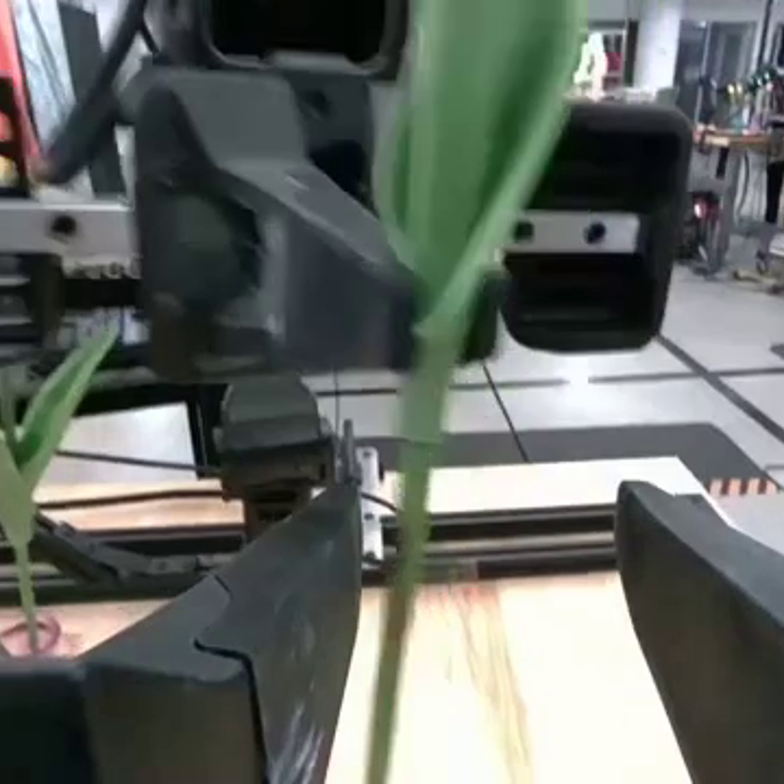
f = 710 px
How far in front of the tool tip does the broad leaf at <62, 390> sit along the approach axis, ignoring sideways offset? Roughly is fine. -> Approximately 7 in.
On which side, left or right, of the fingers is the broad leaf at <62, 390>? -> Pretty sure it's left.
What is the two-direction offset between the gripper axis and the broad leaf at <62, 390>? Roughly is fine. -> You'd move 6 in to the left and 2 in down.
